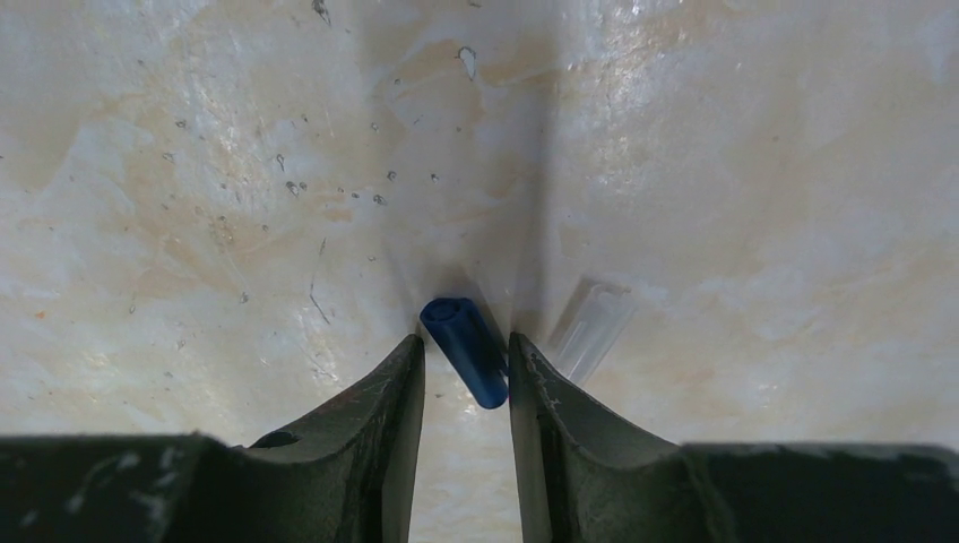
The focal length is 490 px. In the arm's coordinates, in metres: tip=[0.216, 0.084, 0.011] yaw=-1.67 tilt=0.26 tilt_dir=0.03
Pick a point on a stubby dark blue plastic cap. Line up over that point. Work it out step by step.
Stubby dark blue plastic cap: pixel (450, 319)
Going straight down, the gripper lands at: (466, 342)
Offset right in the picture ≈ -0.003 m
Offset up in the picture ≈ 0.015 m
Picture right, in the arm's axes = (cos(yaw), sin(yaw)) = (cos(-1.67), sin(-1.67)) = (-0.099, -0.995)
Picture up, in the arm's axes = (-sin(yaw), cos(yaw)) = (0.995, -0.099)
Move = offset right × picture right + offset up × picture up = -0.003 × (-0.099, -0.995) + 0.015 × (0.995, -0.099) = (0.015, 0.002) m
Target = tip + move = (0.216, 0.084) + (0.015, 0.002) = (0.231, 0.086) m
Distance to move = √(0.015² + 0.002²) = 0.015 m
Lined up before moving (within 0.02 m)? 0.015 < 0.02, so yes
